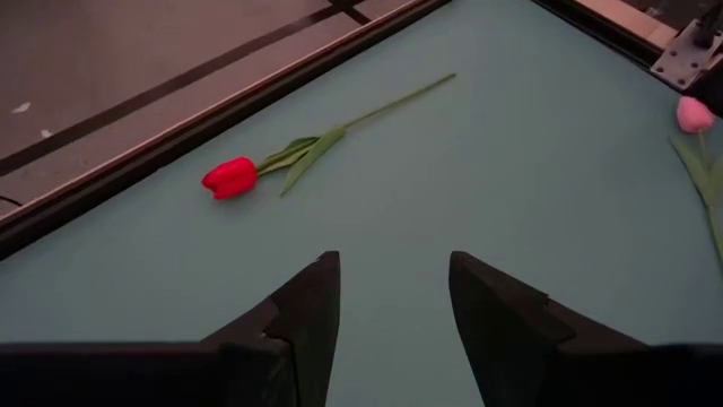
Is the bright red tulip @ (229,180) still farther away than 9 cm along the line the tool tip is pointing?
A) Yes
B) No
A
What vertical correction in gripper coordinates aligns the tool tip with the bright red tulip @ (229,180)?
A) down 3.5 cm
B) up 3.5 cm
A
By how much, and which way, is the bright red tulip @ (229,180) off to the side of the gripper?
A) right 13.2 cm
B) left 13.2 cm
B
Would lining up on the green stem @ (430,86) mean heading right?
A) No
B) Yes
B
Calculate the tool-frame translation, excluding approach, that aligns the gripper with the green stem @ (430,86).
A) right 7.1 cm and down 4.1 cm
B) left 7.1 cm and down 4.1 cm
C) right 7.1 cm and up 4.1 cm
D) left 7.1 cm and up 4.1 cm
C
